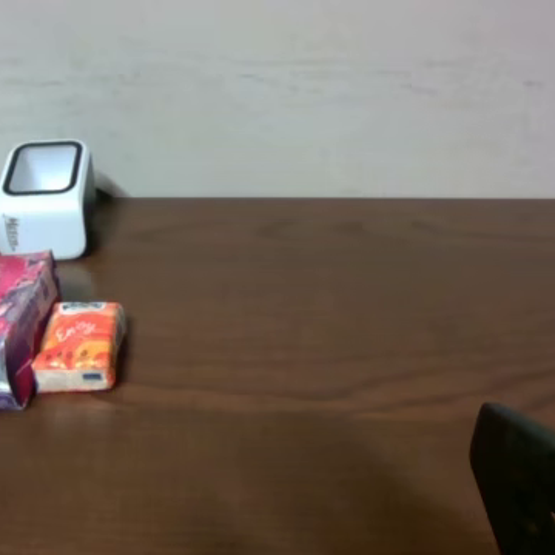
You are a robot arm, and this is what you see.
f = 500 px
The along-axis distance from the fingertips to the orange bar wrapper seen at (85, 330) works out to 22 centimeters.
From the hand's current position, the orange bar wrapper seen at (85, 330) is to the left.
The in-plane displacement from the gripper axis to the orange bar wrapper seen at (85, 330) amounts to 9 centimeters left and 11 centimeters down.
